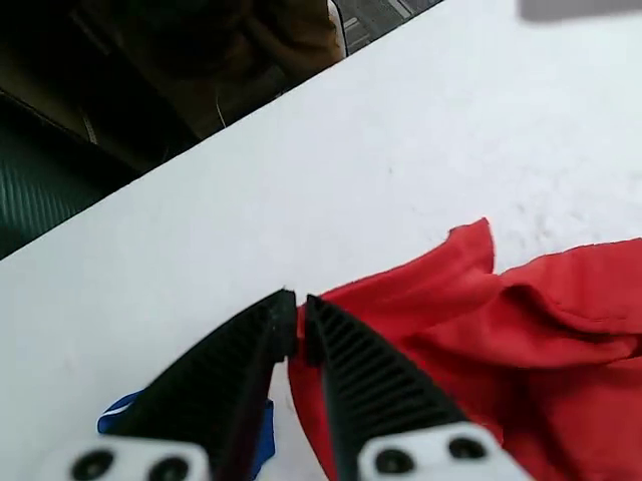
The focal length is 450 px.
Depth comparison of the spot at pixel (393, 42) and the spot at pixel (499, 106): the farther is the spot at pixel (393, 42).
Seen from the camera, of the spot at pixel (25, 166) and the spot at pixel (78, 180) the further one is the spot at pixel (78, 180).
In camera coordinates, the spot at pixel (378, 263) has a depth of 39.0 cm.
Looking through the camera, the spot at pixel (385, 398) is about 9.3 cm away.
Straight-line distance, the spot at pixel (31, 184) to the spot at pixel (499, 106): 110.8 cm.
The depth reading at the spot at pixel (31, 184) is 110.9 cm.
